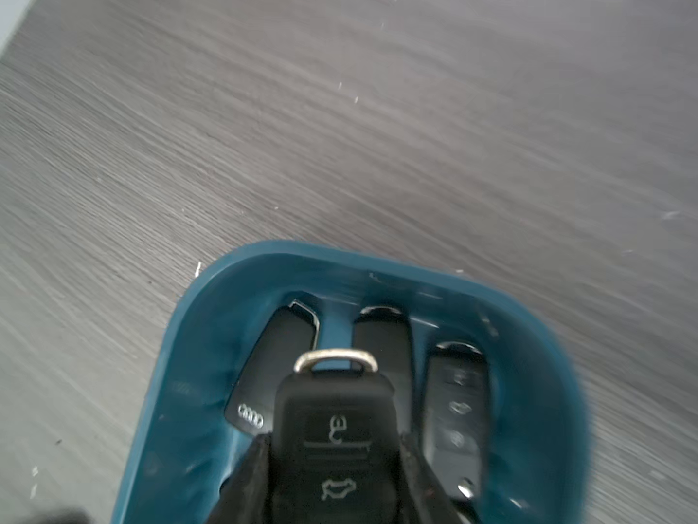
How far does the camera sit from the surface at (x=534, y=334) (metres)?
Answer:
Its depth is about 0.12 metres.
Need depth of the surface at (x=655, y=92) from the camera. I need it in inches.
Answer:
I'd estimate 7 inches.
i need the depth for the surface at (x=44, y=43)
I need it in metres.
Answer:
Roughly 0.26 metres.
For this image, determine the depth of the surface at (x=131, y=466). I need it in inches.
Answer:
5 inches, roughly.
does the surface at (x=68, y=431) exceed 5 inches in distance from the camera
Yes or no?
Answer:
yes
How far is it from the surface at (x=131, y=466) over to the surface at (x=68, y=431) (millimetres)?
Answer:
Roughly 136 millimetres in a straight line.
